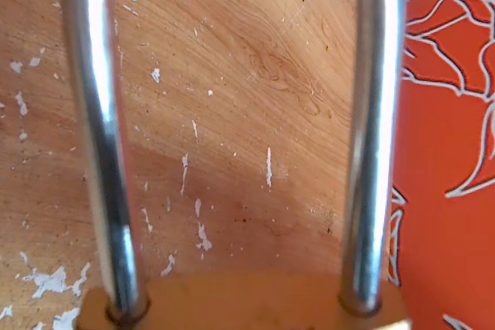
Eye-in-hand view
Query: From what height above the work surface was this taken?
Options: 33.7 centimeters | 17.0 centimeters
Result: 17.0 centimeters
